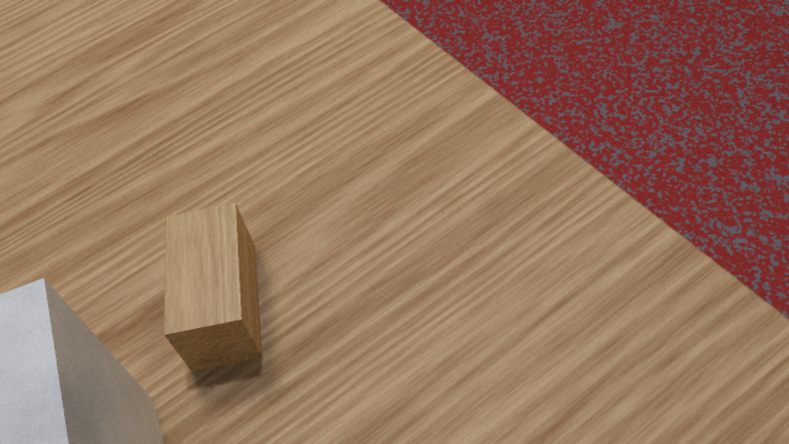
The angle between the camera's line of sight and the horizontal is 53 degrees.
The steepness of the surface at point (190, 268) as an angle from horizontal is 0 degrees.
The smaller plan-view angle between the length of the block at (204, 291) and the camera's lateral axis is 81 degrees.
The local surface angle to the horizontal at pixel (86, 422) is 90 degrees.
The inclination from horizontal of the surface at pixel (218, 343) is 90 degrees.
